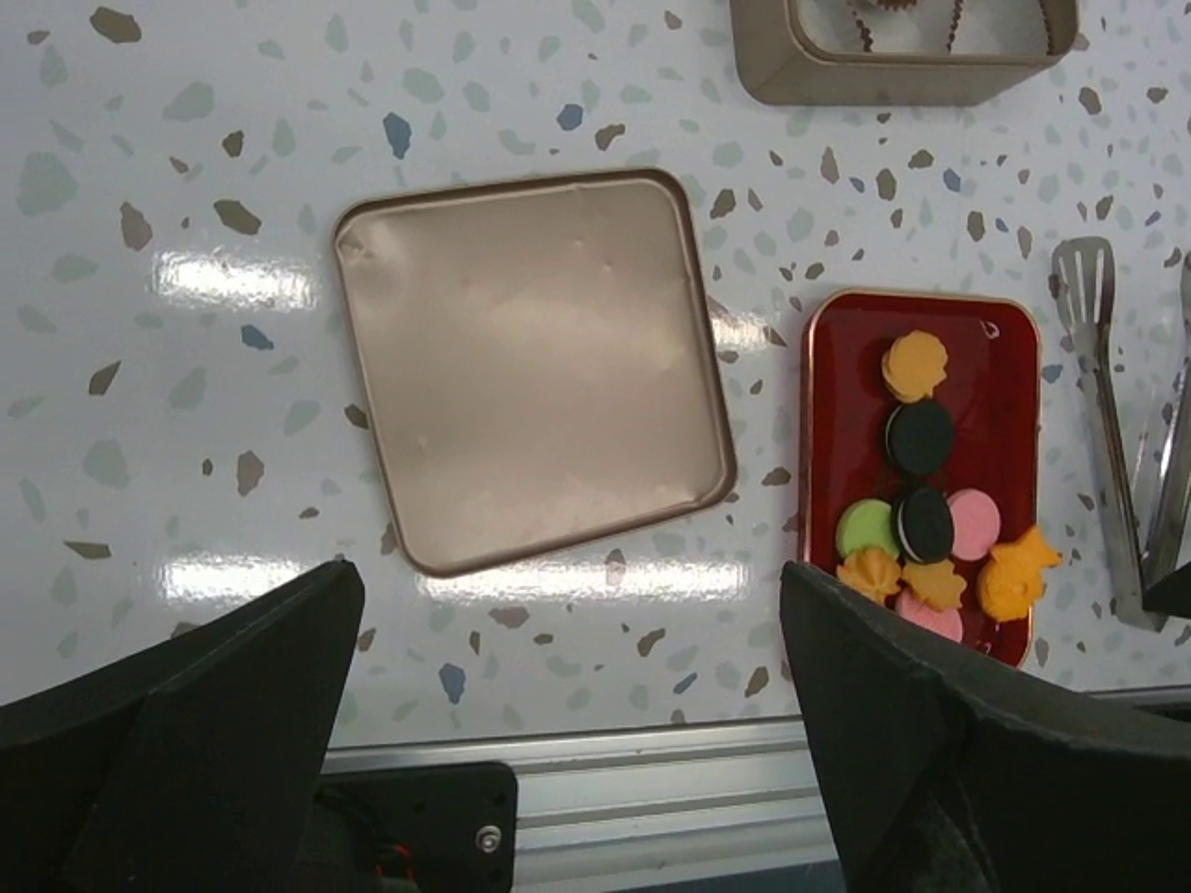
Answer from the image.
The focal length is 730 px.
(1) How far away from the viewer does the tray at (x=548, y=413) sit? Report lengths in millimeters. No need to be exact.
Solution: About 378 millimetres.
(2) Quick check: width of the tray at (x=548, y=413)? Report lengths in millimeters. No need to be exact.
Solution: 185 millimetres
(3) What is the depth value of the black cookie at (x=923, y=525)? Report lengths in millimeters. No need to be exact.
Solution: The camera is 427 millimetres from the black cookie at (x=923, y=525).
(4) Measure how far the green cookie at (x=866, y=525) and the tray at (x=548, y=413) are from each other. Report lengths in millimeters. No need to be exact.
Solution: roughly 201 millimetres
